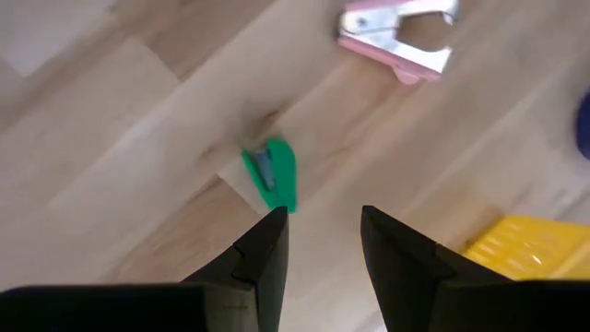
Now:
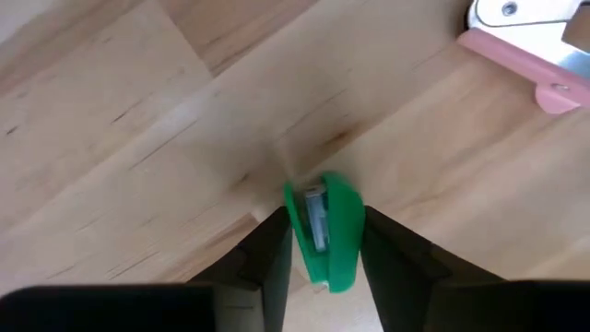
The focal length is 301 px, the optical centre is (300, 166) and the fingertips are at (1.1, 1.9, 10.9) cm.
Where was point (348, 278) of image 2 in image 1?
[292, 204]
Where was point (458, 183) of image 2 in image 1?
[358, 138]
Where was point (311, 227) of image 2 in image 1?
[262, 173]
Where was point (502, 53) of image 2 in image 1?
[365, 49]
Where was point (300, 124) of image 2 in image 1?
[245, 107]
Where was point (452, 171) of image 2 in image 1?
[352, 130]
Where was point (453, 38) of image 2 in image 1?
[334, 41]
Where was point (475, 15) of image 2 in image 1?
[341, 27]
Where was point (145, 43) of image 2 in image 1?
[131, 65]
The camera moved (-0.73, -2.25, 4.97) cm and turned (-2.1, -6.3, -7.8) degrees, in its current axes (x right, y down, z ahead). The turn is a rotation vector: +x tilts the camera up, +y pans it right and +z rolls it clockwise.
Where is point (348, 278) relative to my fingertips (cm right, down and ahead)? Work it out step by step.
Match in image 1: (292, 204)
Lens distortion: small
Corrected for the turn = (292, 204) rotated by (2.1, 6.3, 7.8) degrees = (321, 194)
Shift in y = 194 - 278 = -84 px
Pixels from centre = 194 - 166 = 28 px
Depth = (focal length * move down - pixels from centre * move ahead) / shift = (301 * (-2.25) - 28 * 4.97) / (-84) = (-677.25 - 139.16) / (-84) = -816.41 / (-84) = 9.7 cm
Right of the camera = (x - centre x) * depth / focal length = (348 - 300) * 9.7 / 301 = 1.5 cm
Down from the camera = (y - centre y) * depth / focal length = (278 - 166) * 9.7 / 301 = 3.6 cm
Offset = (right, down, depth) - fingertips = (1.5, 3.6, 9.7) - (1.1, 1.9, 10.9) = (0.4, 1.7, -1.2) cm
Between the fingers? maybe
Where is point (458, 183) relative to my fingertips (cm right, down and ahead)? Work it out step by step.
Match in image 1: (358, 138)
Lens distortion: small
Corrected for the turn = (358, 138) rotated by (2.1, 6.3, 7.8) degrees = (398, 137)
Shift in x = 398 - 458 = -60 px
Pixels from centre = 398 - 300 = 98 px
Depth = (focal length * move right - pixels from centre * move ahead) / shift = (301 * (-0.73) - 98 * 4.97) / (-60) = (-219.73 - 487.06) / (-60) = -706.79 / (-60) = 11.8 cm
Right of the camera = (x - centre x) * depth / focal length = (458 - 300) * 11.8 / 301 = 6.2 cm
Down from the camera = (y - centre y) * depth / focal length = (183 - 166) * 11.8 / 301 = 0.7 cm
Offset = (right, down, depth) - fingertips = (6.2, 0.7, 11.8) - (1.1, 1.9, 10.9) = (5.1, -1.2, 0.9) cm
Between the fingers? no
